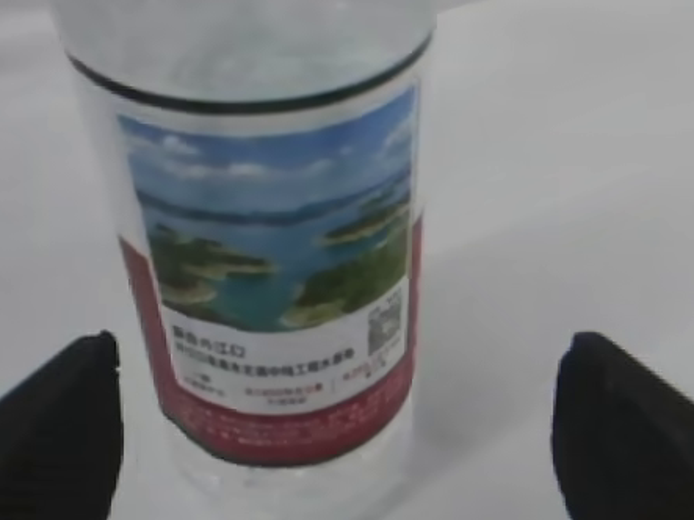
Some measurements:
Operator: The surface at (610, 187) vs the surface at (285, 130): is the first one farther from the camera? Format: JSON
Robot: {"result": true}
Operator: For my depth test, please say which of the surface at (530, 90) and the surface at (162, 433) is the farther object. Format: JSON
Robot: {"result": "surface at (530, 90)"}
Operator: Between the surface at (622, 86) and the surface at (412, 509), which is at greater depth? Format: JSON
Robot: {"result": "surface at (622, 86)"}
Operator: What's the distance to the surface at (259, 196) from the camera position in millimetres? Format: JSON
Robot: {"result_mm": 117}
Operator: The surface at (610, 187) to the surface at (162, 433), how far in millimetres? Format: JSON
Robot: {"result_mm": 183}
